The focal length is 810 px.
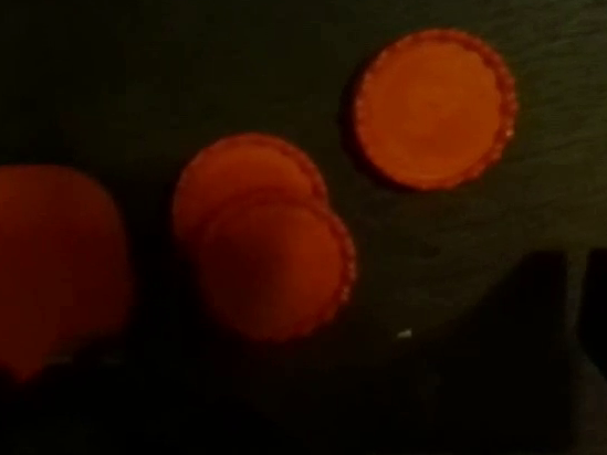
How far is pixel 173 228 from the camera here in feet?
0.531

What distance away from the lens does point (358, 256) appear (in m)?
0.172

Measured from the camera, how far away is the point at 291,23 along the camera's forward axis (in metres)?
0.155

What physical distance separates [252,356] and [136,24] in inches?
2.89

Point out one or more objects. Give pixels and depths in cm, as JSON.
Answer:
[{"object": "orange-red disc", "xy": [436, 108], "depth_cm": 15.8}]

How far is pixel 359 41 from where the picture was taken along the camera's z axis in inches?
6.22

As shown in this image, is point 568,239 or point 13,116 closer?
point 13,116

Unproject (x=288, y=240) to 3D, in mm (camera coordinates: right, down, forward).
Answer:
(-3, 2, 157)

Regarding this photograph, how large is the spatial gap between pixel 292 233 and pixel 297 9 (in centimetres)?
4.3

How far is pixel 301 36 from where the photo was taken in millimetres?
156

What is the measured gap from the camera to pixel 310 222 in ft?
0.514

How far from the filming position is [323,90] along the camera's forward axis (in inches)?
6.29

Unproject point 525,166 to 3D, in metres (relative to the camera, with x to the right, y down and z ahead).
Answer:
(0.045, -0.013, 0.169)

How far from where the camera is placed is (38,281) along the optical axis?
155mm

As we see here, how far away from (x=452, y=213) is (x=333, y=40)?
0.044 m

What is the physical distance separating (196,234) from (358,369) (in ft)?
0.158

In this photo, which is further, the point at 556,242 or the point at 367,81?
the point at 556,242
